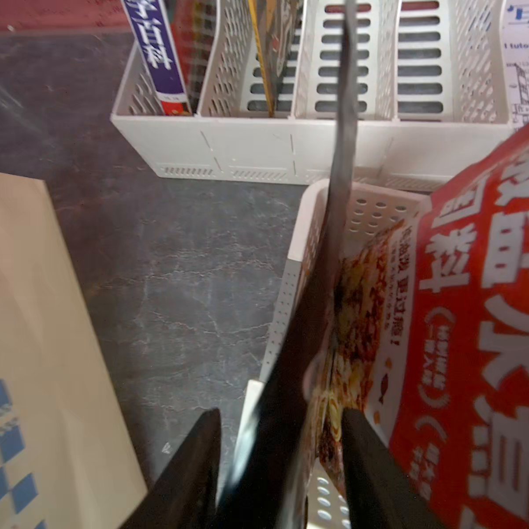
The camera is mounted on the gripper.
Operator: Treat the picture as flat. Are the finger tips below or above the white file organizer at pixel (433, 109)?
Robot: below
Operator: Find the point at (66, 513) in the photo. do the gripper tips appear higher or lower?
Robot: higher
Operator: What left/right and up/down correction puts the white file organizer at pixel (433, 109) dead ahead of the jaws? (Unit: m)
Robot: right: 0.165; up: 0.080
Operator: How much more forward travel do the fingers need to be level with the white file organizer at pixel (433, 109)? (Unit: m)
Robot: 0.292
